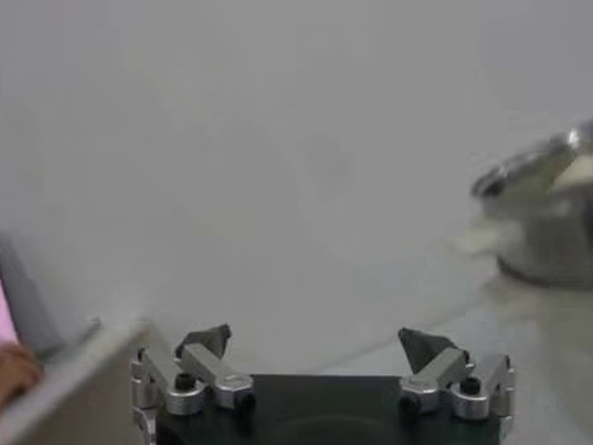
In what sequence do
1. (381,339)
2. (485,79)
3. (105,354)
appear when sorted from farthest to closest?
(381,339), (485,79), (105,354)

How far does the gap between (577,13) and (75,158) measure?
0.790 meters

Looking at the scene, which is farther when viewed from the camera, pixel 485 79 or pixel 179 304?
pixel 179 304

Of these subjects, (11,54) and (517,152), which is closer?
(517,152)

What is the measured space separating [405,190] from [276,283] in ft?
0.823

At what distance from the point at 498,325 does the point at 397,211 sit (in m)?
0.216

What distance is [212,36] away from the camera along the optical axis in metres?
0.666

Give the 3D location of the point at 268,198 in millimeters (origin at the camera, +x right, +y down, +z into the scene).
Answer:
(-44, -38, 686)

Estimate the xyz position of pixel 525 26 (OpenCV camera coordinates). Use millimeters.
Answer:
(331, -281, 621)

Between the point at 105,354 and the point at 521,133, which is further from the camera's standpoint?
the point at 521,133

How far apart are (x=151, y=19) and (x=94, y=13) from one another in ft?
0.309

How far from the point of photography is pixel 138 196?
0.704 metres

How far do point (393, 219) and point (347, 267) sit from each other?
4.13 inches

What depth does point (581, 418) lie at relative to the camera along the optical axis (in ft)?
1.210

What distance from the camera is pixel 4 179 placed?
72.3 cm

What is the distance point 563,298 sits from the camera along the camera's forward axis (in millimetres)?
308

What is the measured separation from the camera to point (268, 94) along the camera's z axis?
0.668 meters

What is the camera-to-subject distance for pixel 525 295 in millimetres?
337

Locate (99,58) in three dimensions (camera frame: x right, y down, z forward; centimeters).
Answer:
(-31.2, -25.9, 68.6)

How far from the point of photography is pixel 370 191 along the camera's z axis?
2.203 ft

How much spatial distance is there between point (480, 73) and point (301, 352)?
51.1 centimetres

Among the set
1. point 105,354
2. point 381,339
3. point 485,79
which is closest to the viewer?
point 105,354

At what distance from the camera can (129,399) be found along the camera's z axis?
74.5cm
